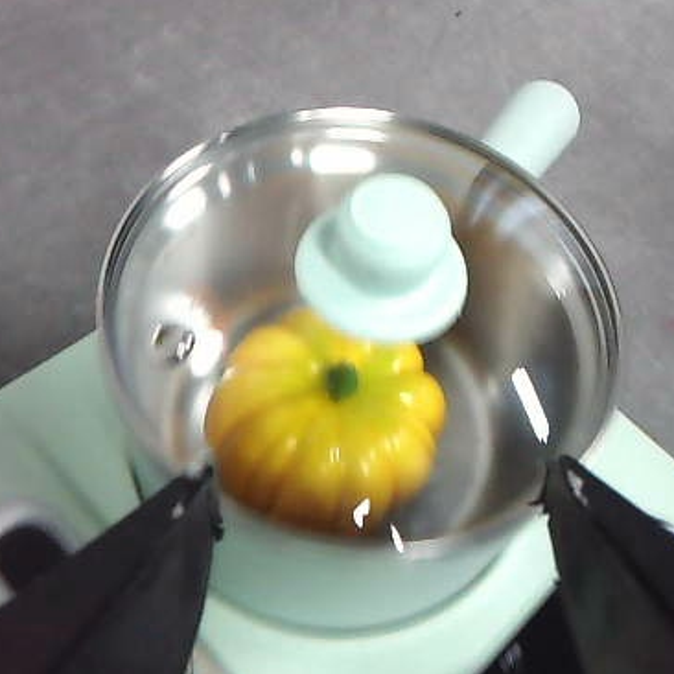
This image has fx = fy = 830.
further back: the lid or the pumpkin = pumpkin
the pumpkin located at x=326, y=439 / the lid located at x=361, y=288 distance (millimeters) = 62
width of the lid in scene (millimeters) = 44
